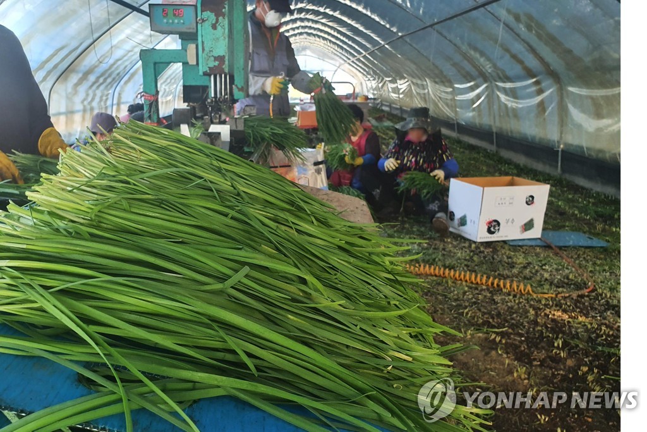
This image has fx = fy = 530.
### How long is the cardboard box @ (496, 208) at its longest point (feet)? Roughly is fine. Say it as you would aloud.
Two feet.

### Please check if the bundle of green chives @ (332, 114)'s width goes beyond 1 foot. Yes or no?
No.

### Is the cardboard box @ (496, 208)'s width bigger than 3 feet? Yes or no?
No.

